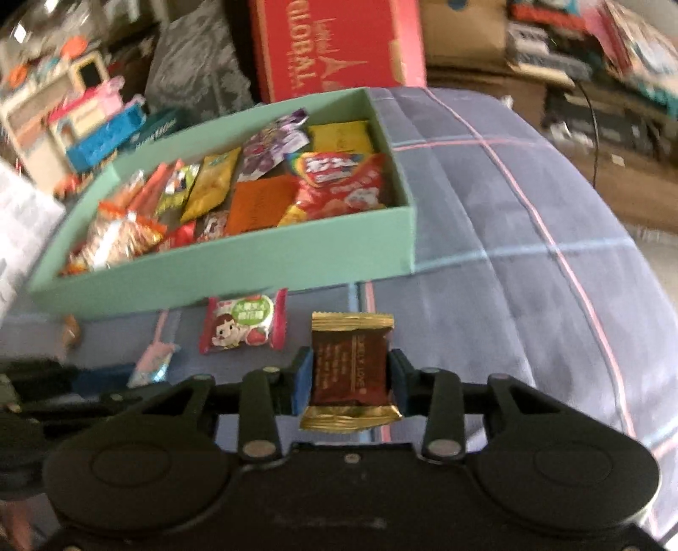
From where this photo was taken, how far away is pixel column 415, row 395? [metres] Round it. Leave out the unit. 0.09
Is pixel column 298, row 10 farther from the camera than pixel column 85, row 289, or is it the other way around? pixel column 298, row 10
Find the real distance, not the image one, between pixel column 85, row 289 and pixel column 388, row 61. [metres] Round it. Leave out the unit. 0.60
Distance of pixel column 410, row 90 from the lens? [metres] Round it. Leave out the unit. 0.45
Tell me how far it is between pixel column 410, row 90 and pixel column 595, row 304. [metres] Round it. Leave out the unit. 0.44
I'd like the distance from the camera to pixel column 117, row 253. [metres] Round it. Leave out the unit. 0.21
